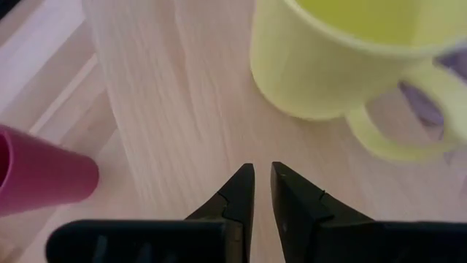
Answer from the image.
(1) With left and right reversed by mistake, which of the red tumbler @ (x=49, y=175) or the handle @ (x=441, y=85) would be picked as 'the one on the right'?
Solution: the red tumbler
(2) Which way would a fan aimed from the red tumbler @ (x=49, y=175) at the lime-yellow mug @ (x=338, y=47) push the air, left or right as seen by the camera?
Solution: right
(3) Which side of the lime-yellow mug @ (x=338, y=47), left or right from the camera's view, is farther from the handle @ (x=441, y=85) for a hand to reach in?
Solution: left
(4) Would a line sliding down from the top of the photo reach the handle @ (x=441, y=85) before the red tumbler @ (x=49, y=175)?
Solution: yes
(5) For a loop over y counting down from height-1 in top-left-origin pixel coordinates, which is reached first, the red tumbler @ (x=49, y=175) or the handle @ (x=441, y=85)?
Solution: the red tumbler
